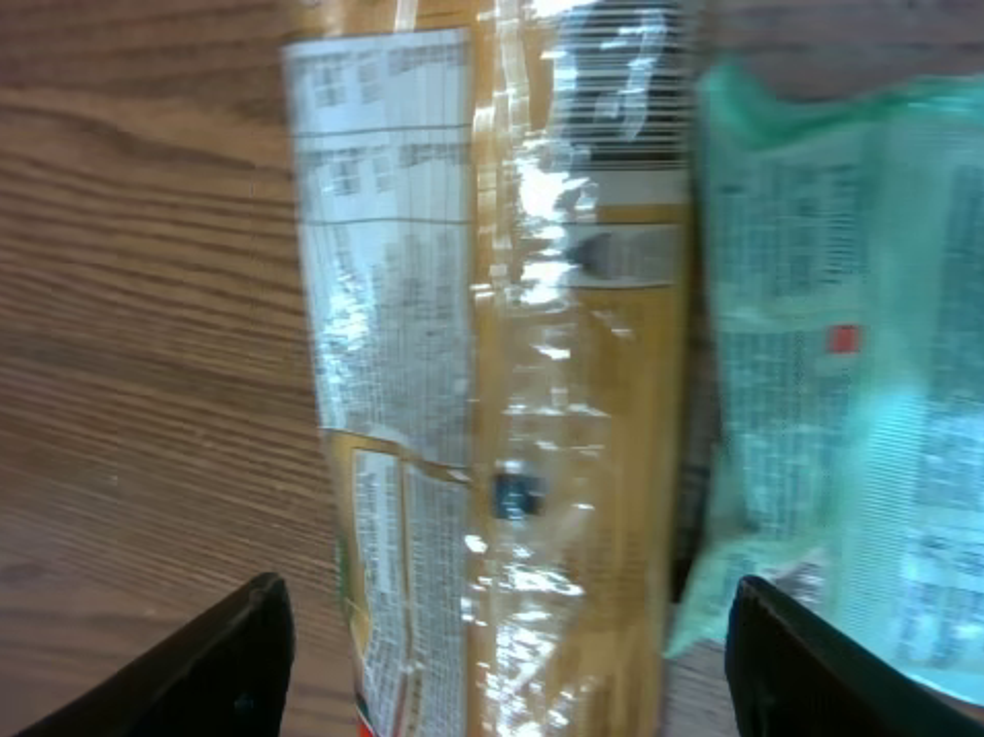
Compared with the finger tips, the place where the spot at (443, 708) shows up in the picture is lower.
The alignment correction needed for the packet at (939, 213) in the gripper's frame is 7.7 centimetres to the right and 4.7 centimetres up.
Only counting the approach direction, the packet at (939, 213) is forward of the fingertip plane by 4.8 centimetres.
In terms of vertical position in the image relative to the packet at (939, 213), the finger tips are further down.
